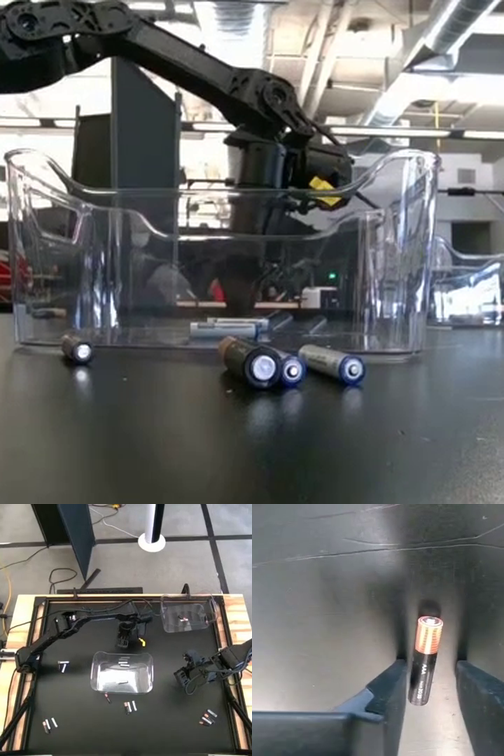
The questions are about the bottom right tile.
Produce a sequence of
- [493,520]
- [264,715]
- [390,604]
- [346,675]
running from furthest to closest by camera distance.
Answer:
1. [346,675]
2. [390,604]
3. [493,520]
4. [264,715]

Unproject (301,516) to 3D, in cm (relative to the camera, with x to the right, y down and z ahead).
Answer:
(-2.6, -3.9, 8.3)

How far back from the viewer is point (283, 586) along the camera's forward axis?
0.096m

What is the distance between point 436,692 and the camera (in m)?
0.106

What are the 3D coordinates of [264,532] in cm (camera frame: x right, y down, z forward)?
(-4.0, -3.5, 8.8)

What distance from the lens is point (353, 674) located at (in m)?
0.111

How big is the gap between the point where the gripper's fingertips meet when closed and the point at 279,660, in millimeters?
73

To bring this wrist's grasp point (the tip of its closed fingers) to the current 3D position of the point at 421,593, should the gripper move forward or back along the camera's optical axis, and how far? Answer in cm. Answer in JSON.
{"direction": "back", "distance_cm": 1.9}

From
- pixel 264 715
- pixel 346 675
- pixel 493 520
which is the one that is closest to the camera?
pixel 264 715

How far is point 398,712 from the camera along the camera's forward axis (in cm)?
8.0

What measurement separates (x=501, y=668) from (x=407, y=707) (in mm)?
51

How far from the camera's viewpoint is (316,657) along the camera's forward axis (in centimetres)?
10.9

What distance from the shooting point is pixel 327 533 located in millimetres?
84

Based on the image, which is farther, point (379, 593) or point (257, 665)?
point (257, 665)

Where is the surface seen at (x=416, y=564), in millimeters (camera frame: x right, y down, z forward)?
(14, -24, 83)

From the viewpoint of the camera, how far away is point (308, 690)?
0.120 meters

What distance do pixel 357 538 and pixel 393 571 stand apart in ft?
0.055

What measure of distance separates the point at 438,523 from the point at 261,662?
10.1cm

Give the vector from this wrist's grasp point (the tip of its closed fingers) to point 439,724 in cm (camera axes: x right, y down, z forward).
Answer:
(0.6, 3.0, 1.0)

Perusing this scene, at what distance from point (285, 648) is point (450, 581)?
78 millimetres

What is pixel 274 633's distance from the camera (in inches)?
4.21

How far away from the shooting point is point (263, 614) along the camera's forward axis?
0.104 meters

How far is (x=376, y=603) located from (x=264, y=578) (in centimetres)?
4.5

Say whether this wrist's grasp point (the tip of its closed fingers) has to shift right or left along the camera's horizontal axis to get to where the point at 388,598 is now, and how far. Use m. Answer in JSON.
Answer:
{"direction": "left", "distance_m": 0.022}

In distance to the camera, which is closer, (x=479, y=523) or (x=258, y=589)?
(x=479, y=523)

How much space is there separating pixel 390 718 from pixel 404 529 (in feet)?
0.203
